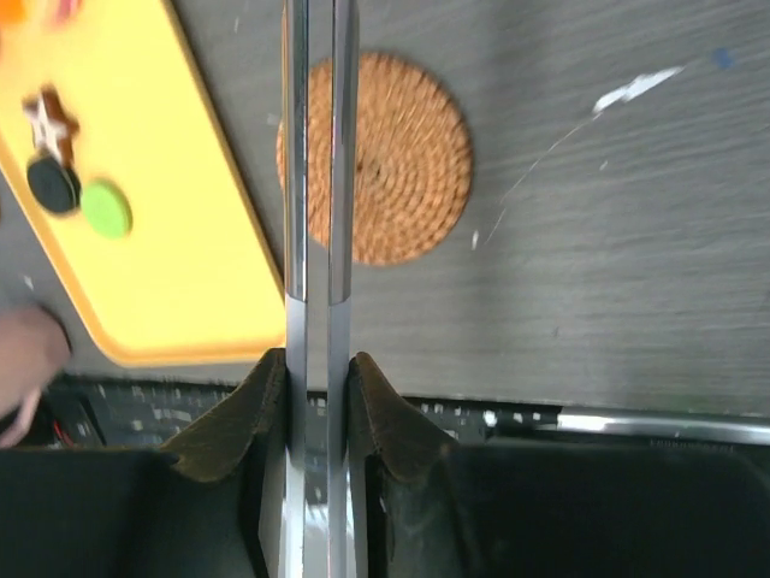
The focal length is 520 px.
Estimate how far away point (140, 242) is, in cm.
37.7
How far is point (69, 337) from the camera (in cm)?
49.7
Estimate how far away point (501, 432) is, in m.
0.301
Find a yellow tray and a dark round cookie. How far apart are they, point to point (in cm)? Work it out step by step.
Yellow tray: at (175, 292), depth ≈ 38.4 cm
Dark round cookie: at (54, 186), depth ≈ 37.6 cm
Gap in the image plane ≈ 11.5 cm
Depth gap = 38.4 − 37.6 = 0.8 cm
Straight-line distance = √(gap in the image plane² + depth gap²) = √(11.5² + 0.8²) = 11.5 cm
